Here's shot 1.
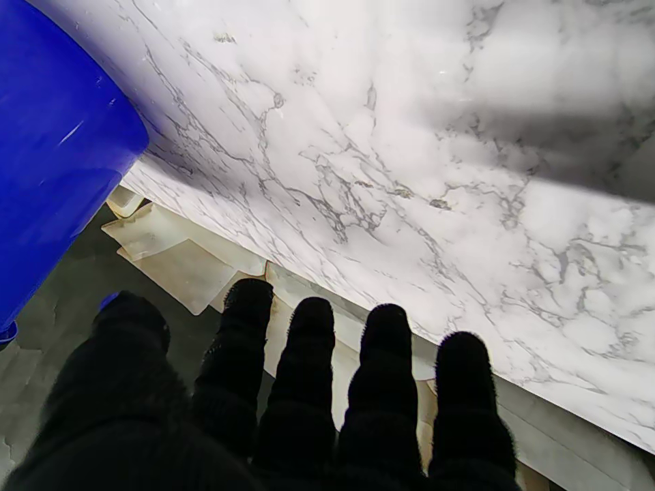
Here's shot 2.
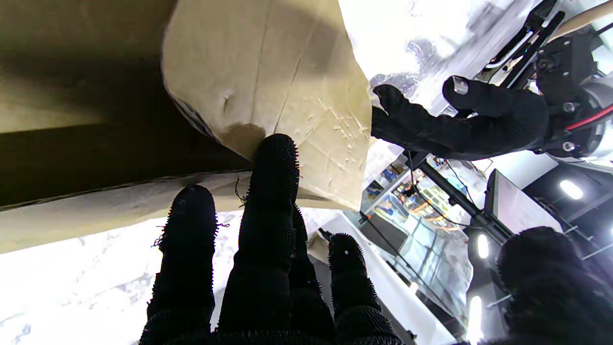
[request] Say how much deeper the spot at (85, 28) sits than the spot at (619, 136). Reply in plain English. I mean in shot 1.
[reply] My estimate is 147 mm.
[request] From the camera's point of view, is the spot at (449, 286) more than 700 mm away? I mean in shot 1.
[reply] No
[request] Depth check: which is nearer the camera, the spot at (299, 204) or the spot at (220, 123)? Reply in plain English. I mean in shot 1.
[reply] The spot at (220, 123).
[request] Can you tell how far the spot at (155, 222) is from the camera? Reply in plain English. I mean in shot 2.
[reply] Looks like 179 mm.
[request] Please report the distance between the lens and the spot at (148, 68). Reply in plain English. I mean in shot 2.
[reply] Around 97 mm.
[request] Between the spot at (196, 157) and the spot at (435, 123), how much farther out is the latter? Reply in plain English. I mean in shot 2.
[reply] Just about 87 mm.
